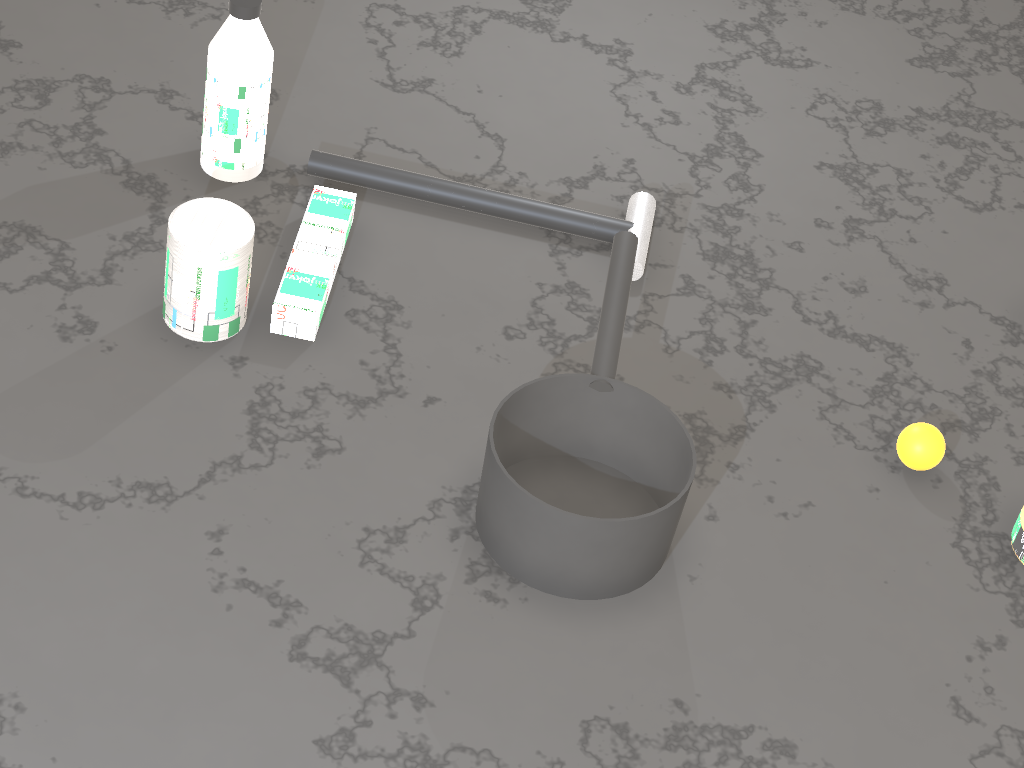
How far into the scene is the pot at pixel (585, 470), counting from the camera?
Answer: 183 centimetres
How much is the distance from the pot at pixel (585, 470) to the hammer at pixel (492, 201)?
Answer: 35 centimetres
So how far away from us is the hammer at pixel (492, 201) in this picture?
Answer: 206 centimetres
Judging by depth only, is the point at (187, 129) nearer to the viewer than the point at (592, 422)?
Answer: no
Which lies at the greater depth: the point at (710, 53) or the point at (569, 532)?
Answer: the point at (710, 53)
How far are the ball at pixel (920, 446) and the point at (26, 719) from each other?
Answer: 80 centimetres
